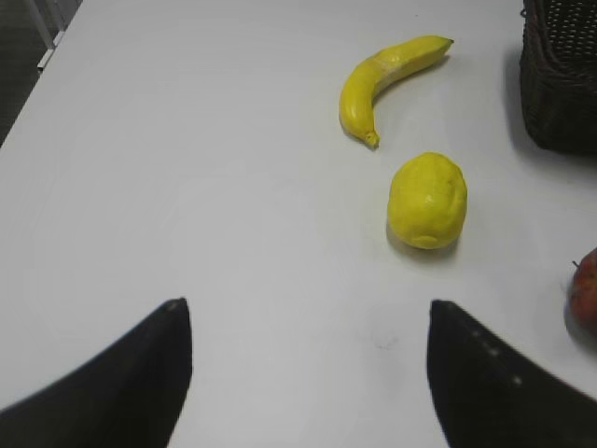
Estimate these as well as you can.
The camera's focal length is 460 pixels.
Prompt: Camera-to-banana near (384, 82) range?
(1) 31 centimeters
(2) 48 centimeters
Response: 2

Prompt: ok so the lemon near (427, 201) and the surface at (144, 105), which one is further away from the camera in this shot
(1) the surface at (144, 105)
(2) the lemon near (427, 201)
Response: 1

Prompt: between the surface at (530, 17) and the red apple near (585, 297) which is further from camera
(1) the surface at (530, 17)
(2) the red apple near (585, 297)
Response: 1

